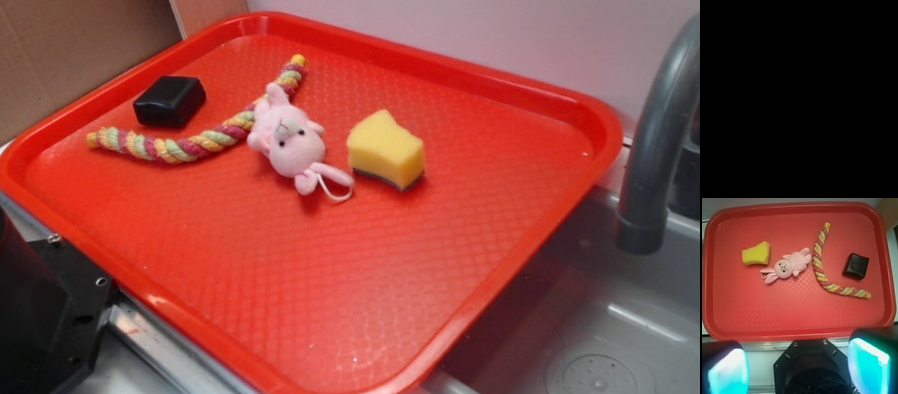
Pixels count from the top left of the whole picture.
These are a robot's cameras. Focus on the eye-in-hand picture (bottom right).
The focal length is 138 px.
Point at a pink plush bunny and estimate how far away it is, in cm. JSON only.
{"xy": [788, 267], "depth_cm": 29.8}
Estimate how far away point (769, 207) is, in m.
0.313
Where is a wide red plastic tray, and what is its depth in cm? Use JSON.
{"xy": [719, 318], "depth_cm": 30.3}
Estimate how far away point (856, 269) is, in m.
0.299
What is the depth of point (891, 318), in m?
0.292
